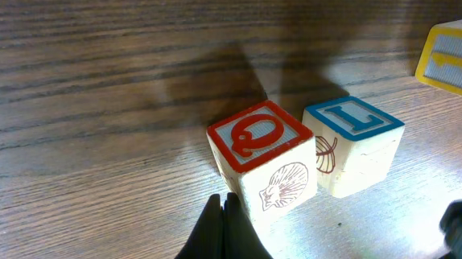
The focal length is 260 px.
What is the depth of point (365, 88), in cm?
13.3
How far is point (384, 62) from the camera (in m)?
0.130
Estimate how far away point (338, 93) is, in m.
0.127
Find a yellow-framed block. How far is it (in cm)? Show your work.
Pixel: (455, 58)
Edge pixels: (448, 22), (448, 91)
Size in the image = 91 − 22 = 69 px
Real size ≈ 3.4 cm
Depth = focal length × real size ÷ size in the image = 260 × 3.4 ÷ 69 = 12.8 cm
